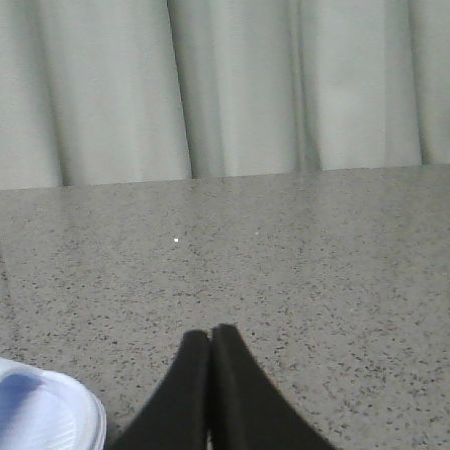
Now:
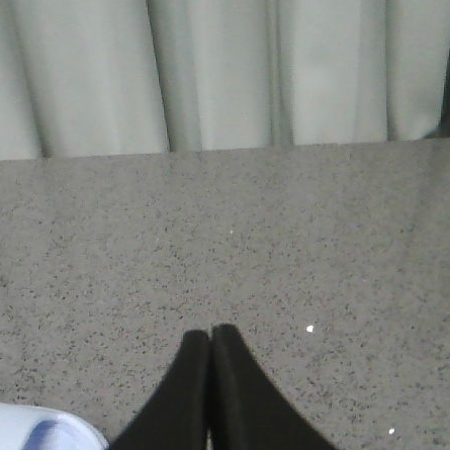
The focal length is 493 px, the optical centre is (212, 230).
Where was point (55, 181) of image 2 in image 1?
[72, 201]
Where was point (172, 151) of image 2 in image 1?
[194, 178]
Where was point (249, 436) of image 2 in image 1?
on the gripper
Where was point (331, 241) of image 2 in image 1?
[369, 238]
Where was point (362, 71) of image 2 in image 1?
[390, 92]
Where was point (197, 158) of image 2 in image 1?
[221, 182]
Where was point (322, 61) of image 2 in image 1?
[347, 82]
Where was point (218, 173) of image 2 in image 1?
[243, 192]
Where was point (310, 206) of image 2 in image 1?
[343, 213]
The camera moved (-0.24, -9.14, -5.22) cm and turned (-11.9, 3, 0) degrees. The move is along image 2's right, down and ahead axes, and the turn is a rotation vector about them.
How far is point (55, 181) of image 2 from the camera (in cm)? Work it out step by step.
In image 1: (72, 201)
Lens distortion: small
Corrected for the turn = (72, 201) rotated by (11.9, -3, 0) degrees = (38, 94)
Disparity in y = 94 − 181 = -87 px
Pixels from centre = 94 − 230 = -136 px
Depth = (focal length × move down − pixels from centre × move ahead) / disparity = (493 × (-9.14) − (-136) × (-5.22)) / (-87) = (-4506.02 − 709.92) / (-87) = -5215.94 / (-87) = 60.0 cm
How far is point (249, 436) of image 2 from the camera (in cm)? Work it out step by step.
In image 1: it moves with the camera, so can't triangulate
Estimated depth ≈ 7.1 cm
